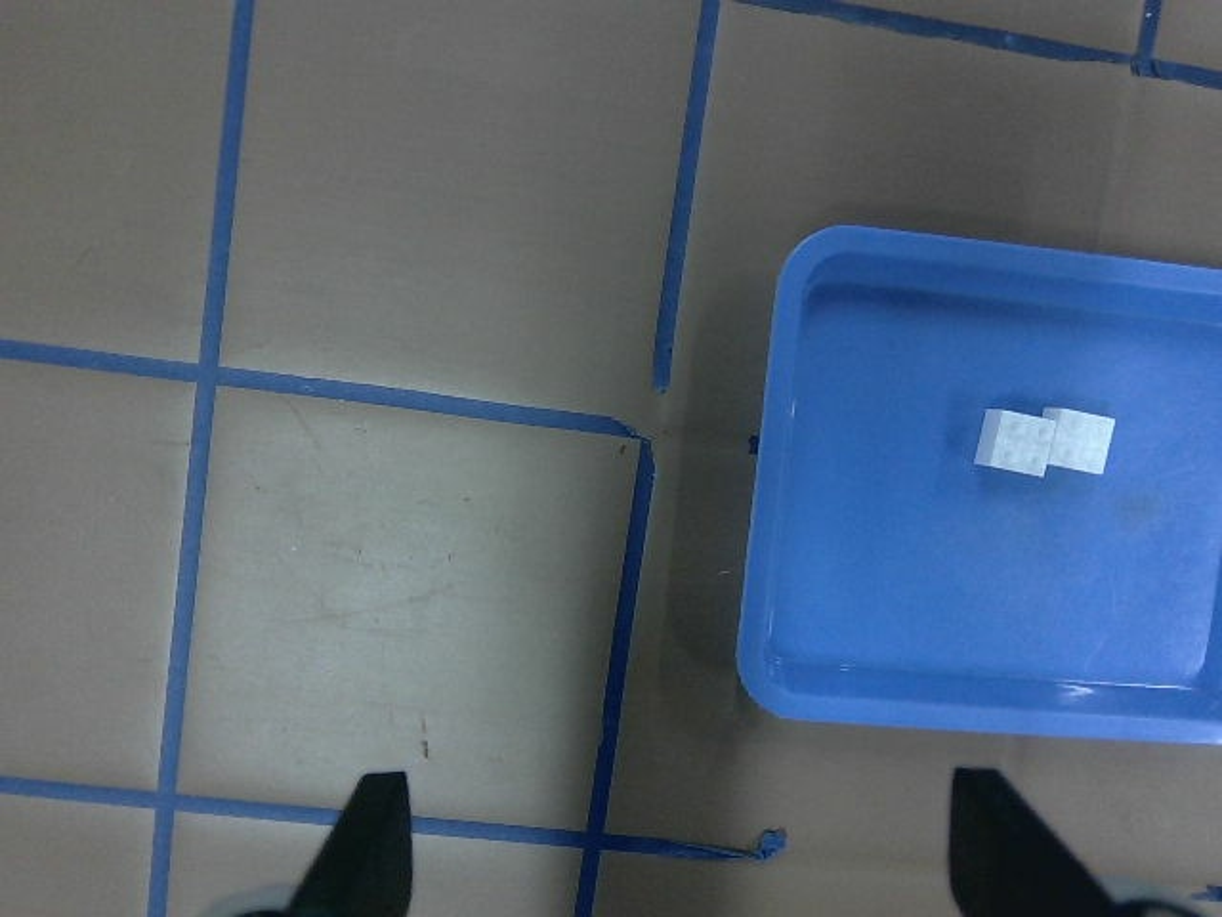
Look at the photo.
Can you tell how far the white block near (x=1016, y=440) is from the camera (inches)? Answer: Around 18.7 inches.
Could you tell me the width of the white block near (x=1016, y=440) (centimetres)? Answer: Around 3.5 centimetres.
